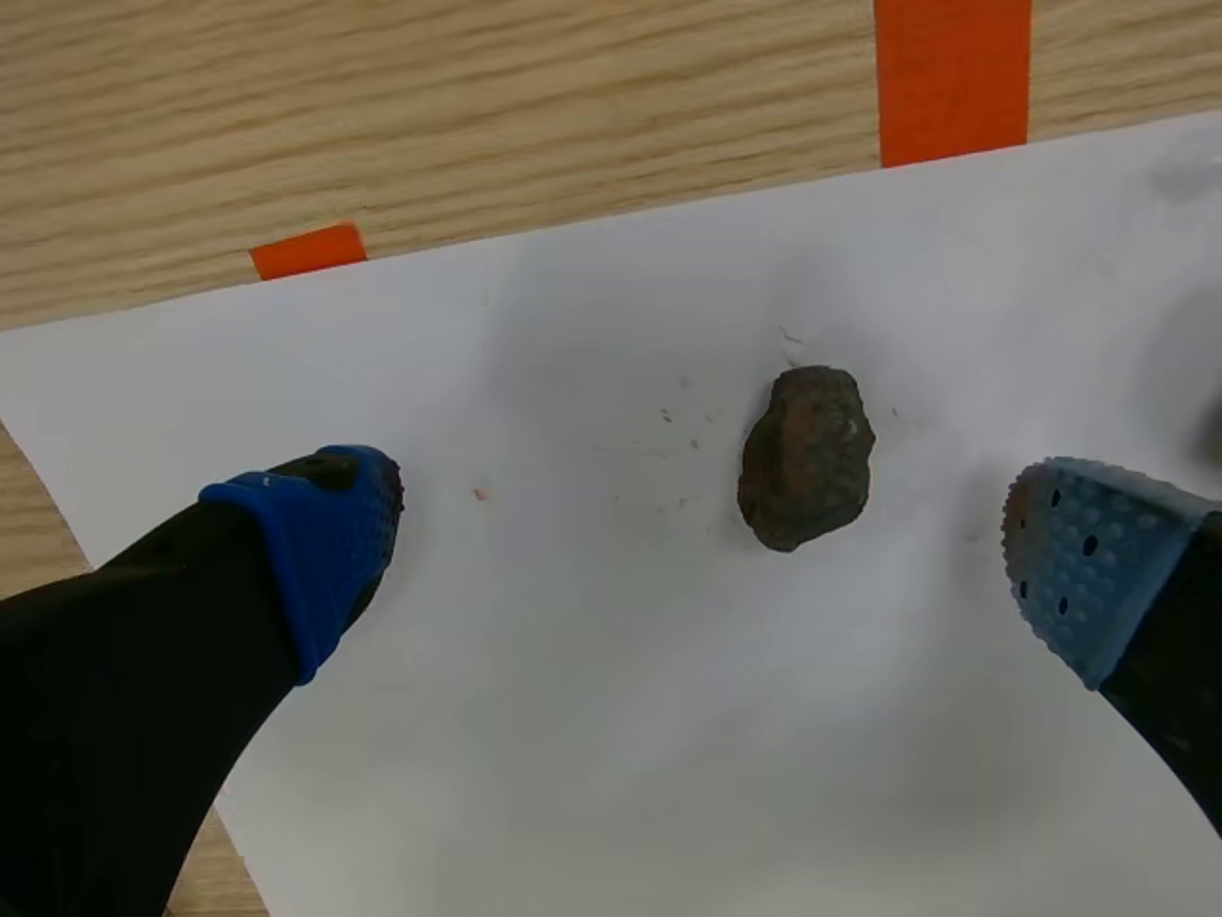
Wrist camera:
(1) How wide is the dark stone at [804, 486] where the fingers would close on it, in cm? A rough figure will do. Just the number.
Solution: 2
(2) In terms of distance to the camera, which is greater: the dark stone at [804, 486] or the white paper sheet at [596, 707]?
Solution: white paper sheet
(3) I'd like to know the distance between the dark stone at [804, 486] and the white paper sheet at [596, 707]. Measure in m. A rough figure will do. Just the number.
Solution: 0.08
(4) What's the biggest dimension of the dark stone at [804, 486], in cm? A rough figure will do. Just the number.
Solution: 3
